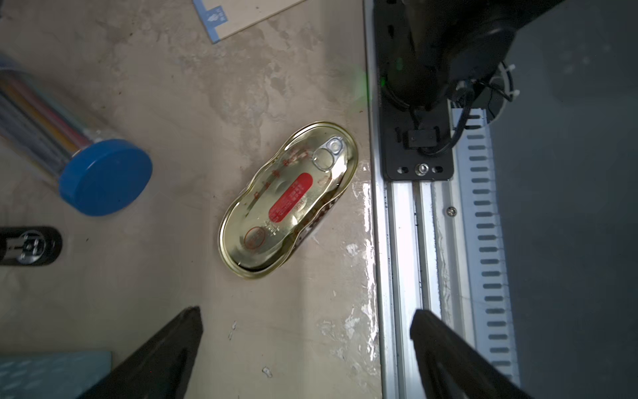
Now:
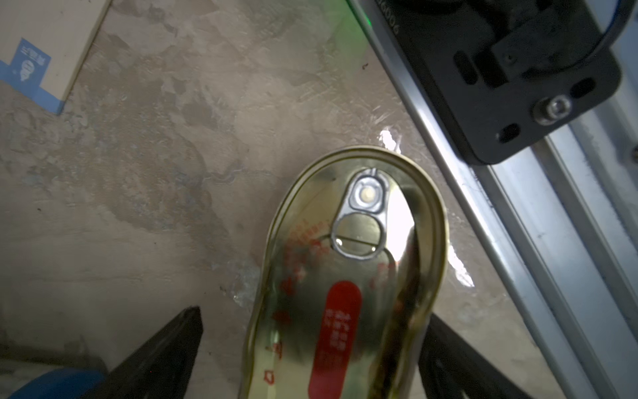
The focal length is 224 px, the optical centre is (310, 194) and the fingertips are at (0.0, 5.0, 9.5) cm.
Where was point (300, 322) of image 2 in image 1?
[282, 179]
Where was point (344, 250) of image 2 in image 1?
[315, 162]
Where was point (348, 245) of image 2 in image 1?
[317, 161]
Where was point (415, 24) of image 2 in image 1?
[388, 108]
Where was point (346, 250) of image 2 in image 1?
[316, 162]
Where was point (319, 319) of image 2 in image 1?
[290, 183]
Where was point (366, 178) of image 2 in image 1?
[337, 140]
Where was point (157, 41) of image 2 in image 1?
[278, 45]
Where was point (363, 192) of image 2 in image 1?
[333, 144]
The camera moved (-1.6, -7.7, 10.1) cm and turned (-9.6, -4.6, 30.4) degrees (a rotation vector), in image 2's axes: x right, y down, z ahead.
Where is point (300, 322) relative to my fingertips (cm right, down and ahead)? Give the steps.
In image 1: (282, 179)
Lens distortion: small
Without the rotation = (282, 179) rotated by (9.6, 4.6, -30.4) degrees = (285, 154)
Shift in y = 154 - 322 = -168 px
Pixels from centre = 154 - 194 = -40 px
Depth = (focal length * move down - pixels from centre * move ahead) / shift = (224 * (-7.7) - (-40) * 10.1) / (-168) = (-1724.8 - (-404)) / (-168) = -1320.8 / (-168) = 7.9 cm
Right of the camera ~ -0.4 cm
Down from the camera ~ 4.2 cm
Offset = (right, down, depth) - fingertips = (-0.4, 4.2, 7.9) - (0.0, 5.0, 9.5) = (-0.4, -0.8, -1.6) cm
Would the fingertips close on that exact spot? maybe
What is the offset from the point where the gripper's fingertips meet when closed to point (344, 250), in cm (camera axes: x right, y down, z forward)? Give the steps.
In image 1: (315, 162)
Lens distortion: small, but non-square pixels can throw off triangulation
Estimated depth ~ 8.2 cm
Right of the camera ~ 1.2 cm
Down from the camera ~ 1.9 cm
Offset = (right, down, depth) - fingertips = (1.2, 1.9, 8.2) - (0.0, 5.0, 9.5) = (1.2, -3.1, -1.3) cm
Would the fingertips close on that exact spot? no
